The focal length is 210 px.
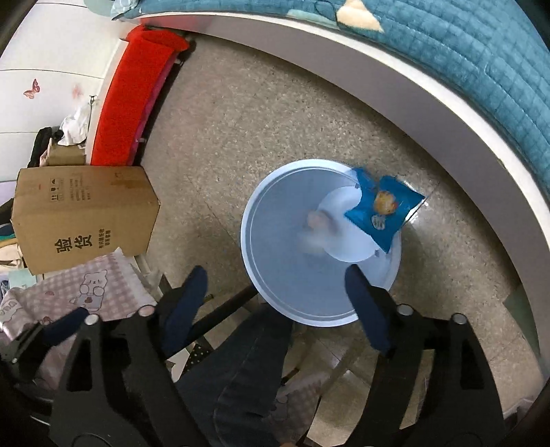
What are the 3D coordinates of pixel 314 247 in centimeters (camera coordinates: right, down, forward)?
(9.6, 8.9, 52.4)

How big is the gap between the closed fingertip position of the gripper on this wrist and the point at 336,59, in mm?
182

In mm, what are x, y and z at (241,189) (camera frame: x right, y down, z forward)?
(-115, -71, 684)

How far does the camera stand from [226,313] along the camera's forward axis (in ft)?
1.236

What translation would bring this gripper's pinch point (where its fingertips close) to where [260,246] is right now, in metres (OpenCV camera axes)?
(-0.030, 0.025, 0.245)

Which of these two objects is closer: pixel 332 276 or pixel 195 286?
pixel 195 286

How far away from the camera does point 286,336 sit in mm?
417

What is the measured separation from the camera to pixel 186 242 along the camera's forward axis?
0.874 metres

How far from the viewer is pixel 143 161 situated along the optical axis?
1.072 meters

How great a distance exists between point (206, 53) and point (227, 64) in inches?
8.12

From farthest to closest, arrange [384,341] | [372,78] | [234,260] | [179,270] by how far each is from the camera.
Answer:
[179,270]
[234,260]
[372,78]
[384,341]

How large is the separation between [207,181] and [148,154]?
59.1 centimetres

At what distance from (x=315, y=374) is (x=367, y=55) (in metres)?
0.852

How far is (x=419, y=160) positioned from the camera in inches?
15.91

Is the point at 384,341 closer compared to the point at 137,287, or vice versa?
the point at 384,341

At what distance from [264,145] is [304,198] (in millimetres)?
264

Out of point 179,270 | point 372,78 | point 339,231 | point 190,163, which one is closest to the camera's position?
point 372,78

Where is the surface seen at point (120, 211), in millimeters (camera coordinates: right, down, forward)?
(-739, -1, 808)

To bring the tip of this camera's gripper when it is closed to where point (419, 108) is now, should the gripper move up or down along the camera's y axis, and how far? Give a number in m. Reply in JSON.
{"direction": "up", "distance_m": 0.113}

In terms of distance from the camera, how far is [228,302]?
0.397 meters

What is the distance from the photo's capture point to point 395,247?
22.7 centimetres

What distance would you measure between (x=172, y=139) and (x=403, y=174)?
3.155 ft

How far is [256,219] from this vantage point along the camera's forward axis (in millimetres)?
360

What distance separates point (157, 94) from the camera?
857 mm

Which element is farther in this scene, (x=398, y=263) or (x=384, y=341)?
(x=398, y=263)

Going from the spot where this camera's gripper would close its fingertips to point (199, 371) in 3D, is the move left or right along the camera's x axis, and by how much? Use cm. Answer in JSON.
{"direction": "left", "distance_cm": 11.3}

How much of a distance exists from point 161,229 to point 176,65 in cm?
91.8
